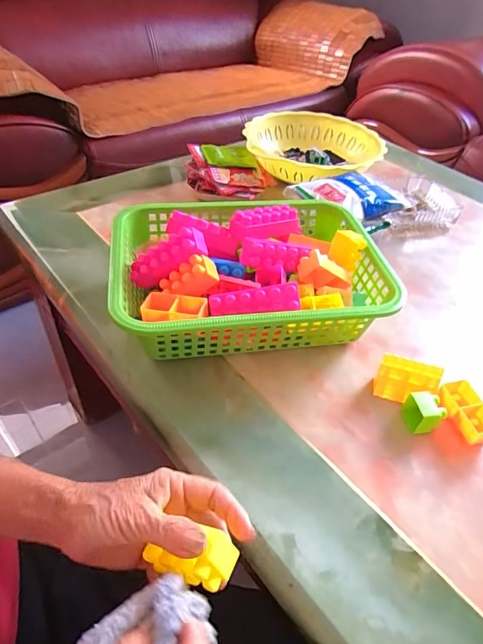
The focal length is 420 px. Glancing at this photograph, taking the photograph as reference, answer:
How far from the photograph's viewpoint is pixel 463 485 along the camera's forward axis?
37.9 centimetres

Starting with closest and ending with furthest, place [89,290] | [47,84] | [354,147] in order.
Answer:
[89,290], [354,147], [47,84]

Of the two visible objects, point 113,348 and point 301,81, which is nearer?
point 113,348

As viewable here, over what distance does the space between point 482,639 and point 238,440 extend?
0.746 ft

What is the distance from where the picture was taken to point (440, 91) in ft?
4.274

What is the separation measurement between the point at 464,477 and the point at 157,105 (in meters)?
1.156

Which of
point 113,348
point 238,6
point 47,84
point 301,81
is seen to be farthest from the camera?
point 238,6

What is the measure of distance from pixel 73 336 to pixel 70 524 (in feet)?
1.442

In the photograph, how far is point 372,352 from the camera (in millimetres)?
483

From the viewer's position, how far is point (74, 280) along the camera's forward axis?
0.540 metres

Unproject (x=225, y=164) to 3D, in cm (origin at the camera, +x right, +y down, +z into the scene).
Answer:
(-2.6, -25.7, 69.4)

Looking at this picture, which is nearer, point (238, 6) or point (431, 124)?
point (431, 124)

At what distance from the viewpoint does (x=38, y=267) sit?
563 mm

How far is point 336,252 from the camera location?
1.651ft

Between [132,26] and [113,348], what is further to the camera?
[132,26]

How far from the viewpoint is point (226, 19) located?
168.6 cm

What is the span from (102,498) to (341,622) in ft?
0.622

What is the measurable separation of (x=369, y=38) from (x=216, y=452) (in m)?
1.633

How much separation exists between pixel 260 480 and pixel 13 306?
1.059 meters

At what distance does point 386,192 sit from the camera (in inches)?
25.41

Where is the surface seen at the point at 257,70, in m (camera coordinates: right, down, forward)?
(0.061, -0.936, 1.582)

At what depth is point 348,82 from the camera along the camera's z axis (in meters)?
1.506

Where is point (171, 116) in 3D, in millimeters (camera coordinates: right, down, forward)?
(-189, -556, 1151)
